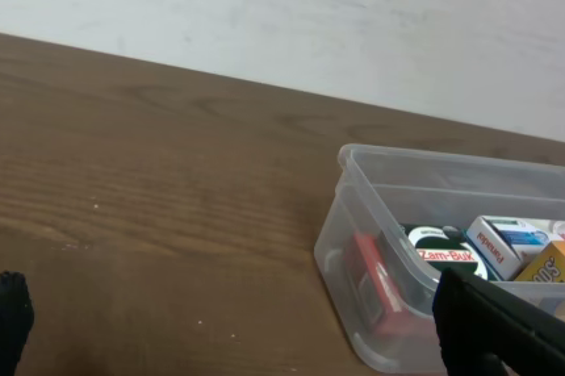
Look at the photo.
the container at (401, 186) side relative to gripper (left/right)	right
camera range to the container at (401, 186)	345 mm
